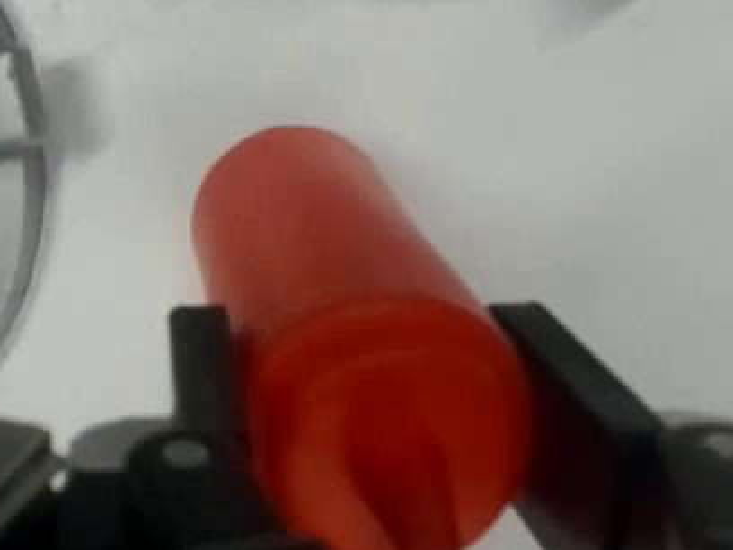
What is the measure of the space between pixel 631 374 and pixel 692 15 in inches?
2.57

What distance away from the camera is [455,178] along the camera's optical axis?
0.249 metres

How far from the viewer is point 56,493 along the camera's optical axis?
0.122 meters

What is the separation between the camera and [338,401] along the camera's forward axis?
14.8cm

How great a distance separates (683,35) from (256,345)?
0.123 metres

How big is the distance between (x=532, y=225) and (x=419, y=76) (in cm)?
3.4

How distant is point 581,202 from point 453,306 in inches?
3.95

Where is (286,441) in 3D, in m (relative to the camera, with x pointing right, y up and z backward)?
(-0.009, -0.019, -0.148)

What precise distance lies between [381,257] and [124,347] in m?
0.101

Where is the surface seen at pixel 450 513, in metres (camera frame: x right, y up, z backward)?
(0.009, -0.026, -0.147)

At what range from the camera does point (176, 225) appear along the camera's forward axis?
0.250 metres

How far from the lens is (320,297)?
15.6 centimetres

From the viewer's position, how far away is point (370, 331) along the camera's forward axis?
150 mm

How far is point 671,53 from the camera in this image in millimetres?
245

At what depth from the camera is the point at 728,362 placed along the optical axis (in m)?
0.253

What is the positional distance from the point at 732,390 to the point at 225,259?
0.110 m

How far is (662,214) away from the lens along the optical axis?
24.9 centimetres

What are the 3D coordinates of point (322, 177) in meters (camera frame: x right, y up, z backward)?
(-0.007, 0.015, -0.201)
